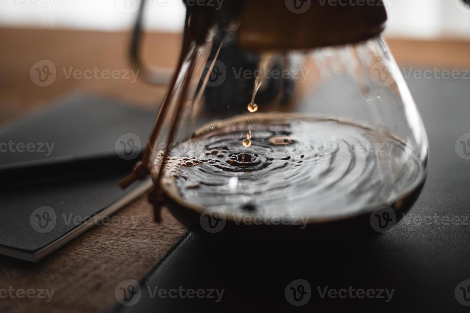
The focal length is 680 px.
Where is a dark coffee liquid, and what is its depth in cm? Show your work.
Location: (290, 168)
Opposite edges: (155, 168), (424, 168)
Span in pixels = 424 - 155 = 269 px
Actual span: about 12.6 cm
Depth = focal length * actual span / span in pixels = 680 * 12.6 / 269 = 31.9 cm
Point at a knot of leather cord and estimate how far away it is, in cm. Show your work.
Location: (156, 202)
Opposite edges: (154, 187), (159, 222)
Span in pixels = sqrt((159 - 154)^2 + (222 - 187)^2) = 35 px
Actual span: about 1.6 cm
Depth = focal length * actual span / span in pixels = 680 * 1.6 / 35 = 31.1 cm
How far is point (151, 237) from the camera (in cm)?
33.5
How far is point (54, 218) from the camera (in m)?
0.343
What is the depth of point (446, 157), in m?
0.407
